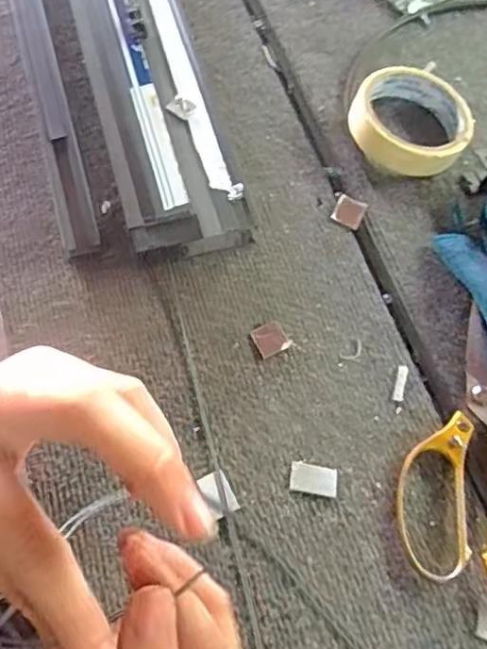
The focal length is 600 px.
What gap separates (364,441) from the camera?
15.01 inches

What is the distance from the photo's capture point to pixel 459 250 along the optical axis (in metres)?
0.426

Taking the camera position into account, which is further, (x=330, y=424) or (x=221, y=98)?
(x=221, y=98)

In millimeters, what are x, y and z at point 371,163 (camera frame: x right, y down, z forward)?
(99, -125, 470)

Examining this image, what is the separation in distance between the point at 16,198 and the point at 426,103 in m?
0.336

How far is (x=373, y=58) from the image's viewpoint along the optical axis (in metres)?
0.528

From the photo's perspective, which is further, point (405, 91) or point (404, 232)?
point (405, 91)

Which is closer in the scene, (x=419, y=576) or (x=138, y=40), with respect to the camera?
(x=419, y=576)

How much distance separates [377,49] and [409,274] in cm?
22.9

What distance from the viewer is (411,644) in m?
0.334

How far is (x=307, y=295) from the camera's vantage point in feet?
1.388

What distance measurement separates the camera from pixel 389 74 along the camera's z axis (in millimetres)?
491

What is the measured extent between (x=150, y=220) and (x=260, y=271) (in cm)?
8.5

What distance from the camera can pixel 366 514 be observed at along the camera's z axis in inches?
14.23

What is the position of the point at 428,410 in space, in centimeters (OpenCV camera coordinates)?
(11.8, 5.5, 39.2)

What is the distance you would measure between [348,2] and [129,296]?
1.185 ft

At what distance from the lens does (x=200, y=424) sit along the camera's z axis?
1.236ft

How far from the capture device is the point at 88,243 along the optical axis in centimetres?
41.7

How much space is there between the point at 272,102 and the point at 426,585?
1.230 ft

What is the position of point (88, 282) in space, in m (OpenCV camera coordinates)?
(-0.107, -0.029, 0.411)

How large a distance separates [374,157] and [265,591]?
0.319 metres

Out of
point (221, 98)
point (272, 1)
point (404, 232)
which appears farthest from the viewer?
point (272, 1)

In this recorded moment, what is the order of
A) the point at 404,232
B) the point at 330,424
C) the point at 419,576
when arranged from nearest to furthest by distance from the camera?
1. the point at 419,576
2. the point at 330,424
3. the point at 404,232
